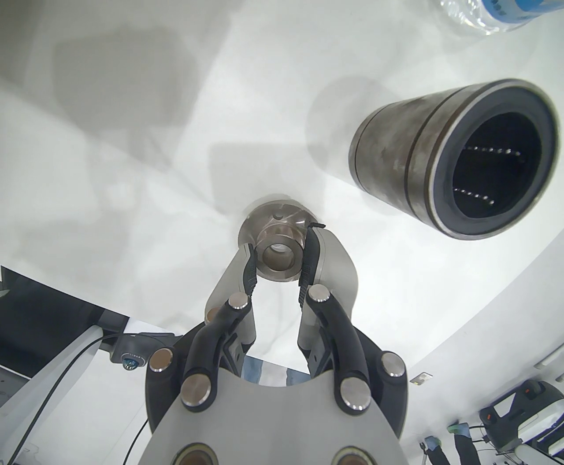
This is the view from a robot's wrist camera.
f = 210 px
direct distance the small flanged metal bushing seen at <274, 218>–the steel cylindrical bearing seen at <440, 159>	3.4 inches.
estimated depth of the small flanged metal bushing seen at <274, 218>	5.1 inches.
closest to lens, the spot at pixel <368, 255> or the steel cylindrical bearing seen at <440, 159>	The steel cylindrical bearing seen at <440, 159>.
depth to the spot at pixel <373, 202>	5.5 inches.
